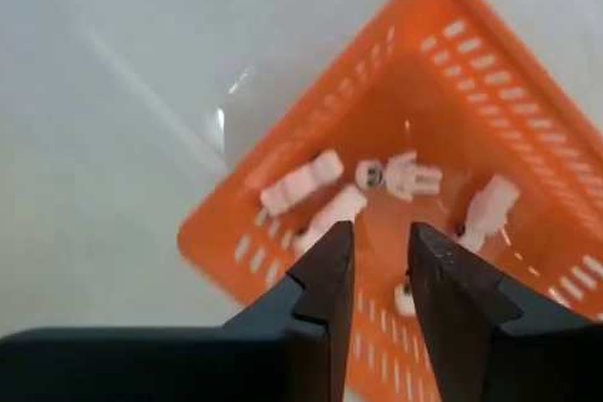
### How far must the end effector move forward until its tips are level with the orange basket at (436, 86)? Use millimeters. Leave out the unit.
72

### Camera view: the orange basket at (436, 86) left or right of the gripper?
right

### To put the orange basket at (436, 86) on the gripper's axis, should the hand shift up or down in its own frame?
up

